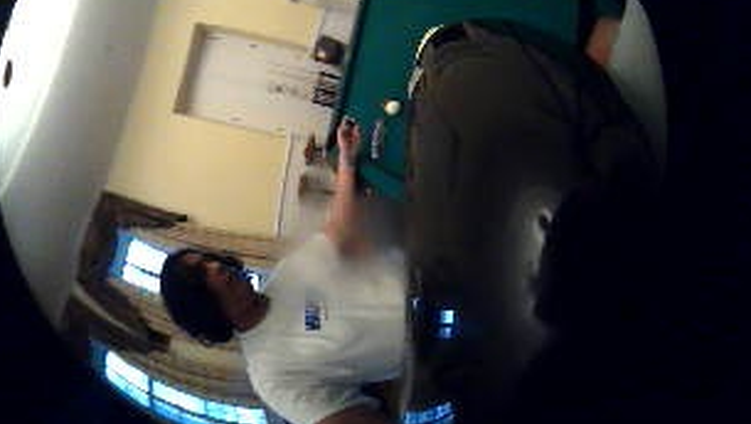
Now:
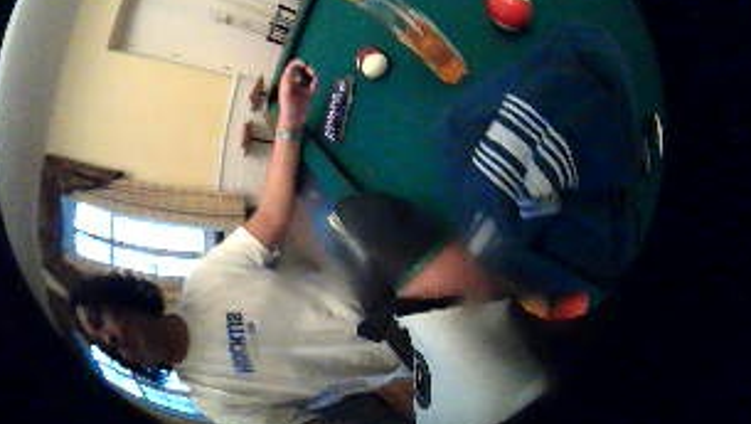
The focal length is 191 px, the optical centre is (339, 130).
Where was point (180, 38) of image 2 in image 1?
[239, 105]
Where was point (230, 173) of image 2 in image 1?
[288, 221]
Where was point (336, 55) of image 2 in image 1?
[370, 104]
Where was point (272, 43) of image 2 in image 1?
[318, 105]
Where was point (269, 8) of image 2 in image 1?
[311, 76]
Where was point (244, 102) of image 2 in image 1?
[299, 157]
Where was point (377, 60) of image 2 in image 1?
[393, 103]
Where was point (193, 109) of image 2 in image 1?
[253, 165]
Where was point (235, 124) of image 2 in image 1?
[291, 176]
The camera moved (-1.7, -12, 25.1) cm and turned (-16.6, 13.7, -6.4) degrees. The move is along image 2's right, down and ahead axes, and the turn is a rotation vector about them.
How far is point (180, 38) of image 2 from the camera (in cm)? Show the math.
In image 1: (239, 105)
Lens distortion: too large to triangulate
Estimated depth ≈ 187.3 cm
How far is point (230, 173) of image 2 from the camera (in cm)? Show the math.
In image 1: (288, 221)
Lens distortion: too large to triangulate
Estimated depth ≈ 235.3 cm
